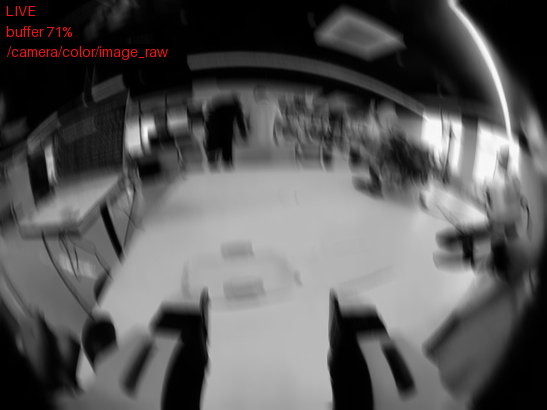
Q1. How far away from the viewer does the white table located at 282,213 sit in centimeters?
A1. The white table located at 282,213 has a depth from the camera of 54.1 centimeters.

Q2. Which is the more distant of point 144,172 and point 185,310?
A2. As for point 144,172 and point 185,310, the farther away is point 144,172.

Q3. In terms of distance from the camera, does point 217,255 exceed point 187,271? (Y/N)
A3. Y

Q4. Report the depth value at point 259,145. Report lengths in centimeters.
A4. The distance from the camera to point 259,145 comes out to 118.5 centimeters.

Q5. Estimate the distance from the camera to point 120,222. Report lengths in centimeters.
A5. Point 120,222 lies at roughly 194.0 centimeters from the camera.

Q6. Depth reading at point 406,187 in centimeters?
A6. The image puts point 406,187 at a depth of 68.7 centimeters.

